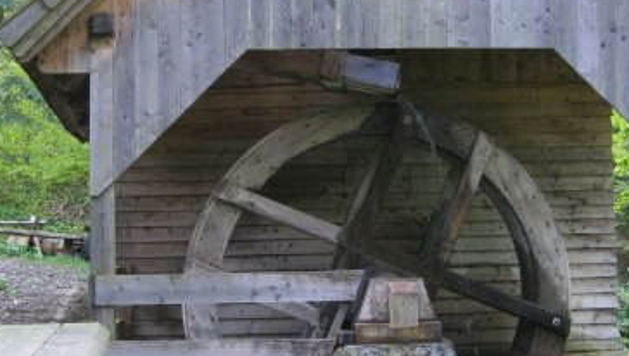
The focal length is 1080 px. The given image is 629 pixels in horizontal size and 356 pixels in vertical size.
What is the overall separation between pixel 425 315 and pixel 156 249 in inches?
114

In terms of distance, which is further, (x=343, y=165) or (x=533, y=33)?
(x=343, y=165)

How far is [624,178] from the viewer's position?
77.1 ft

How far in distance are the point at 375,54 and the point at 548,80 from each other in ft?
6.49

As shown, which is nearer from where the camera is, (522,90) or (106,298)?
(106,298)

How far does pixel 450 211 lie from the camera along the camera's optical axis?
952 centimetres

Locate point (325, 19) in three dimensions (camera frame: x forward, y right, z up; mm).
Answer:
(8025, 83, 1179)

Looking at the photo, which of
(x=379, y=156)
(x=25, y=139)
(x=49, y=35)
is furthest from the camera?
(x=25, y=139)

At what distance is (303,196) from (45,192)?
1712 cm

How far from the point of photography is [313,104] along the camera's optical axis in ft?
33.1

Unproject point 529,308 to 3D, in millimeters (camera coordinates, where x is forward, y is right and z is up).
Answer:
(9619, 1886, -1141)

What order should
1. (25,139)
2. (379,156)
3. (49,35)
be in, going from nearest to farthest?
(49,35) < (379,156) < (25,139)

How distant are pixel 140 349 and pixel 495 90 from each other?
4.44 metres

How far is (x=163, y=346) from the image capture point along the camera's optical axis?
7.86m

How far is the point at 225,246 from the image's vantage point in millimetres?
9261

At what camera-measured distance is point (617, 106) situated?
8134 millimetres

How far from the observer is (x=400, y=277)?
854 centimetres

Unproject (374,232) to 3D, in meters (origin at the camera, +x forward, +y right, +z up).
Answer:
(10.09, 0.55, -0.50)

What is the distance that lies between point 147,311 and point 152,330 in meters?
0.17

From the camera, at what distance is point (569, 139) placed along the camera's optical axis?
10400 mm

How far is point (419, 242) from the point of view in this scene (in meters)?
10.3

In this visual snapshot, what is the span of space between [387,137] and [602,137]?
2231mm

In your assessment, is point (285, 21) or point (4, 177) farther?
point (4, 177)
